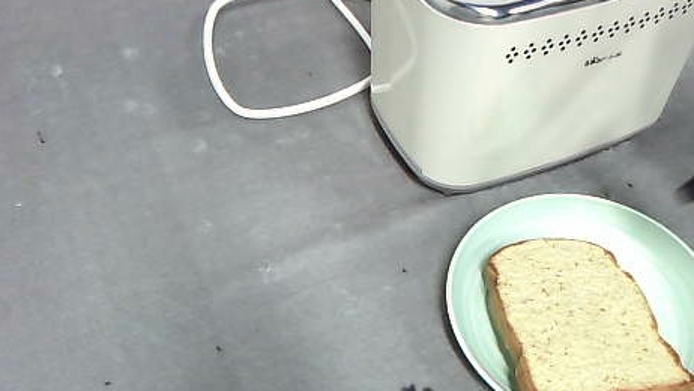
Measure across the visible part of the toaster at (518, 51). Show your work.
True size ~ 24.5 cm
Endpoints: (371, 51), (690, 51)
Size in the image = 690 - 371 = 319 px
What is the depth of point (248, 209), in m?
0.55
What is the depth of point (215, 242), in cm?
52.7
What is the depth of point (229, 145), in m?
0.58
